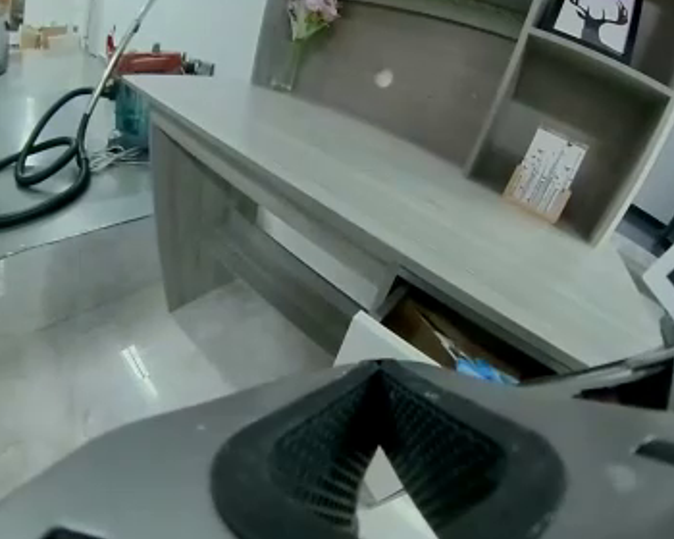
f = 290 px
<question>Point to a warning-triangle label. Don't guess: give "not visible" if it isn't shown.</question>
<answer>not visible</answer>
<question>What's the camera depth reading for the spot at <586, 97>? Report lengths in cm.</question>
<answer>36.2</answer>
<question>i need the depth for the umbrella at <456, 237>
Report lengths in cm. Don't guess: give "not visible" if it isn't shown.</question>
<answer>not visible</answer>
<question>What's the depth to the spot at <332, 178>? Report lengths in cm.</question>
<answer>31.1</answer>
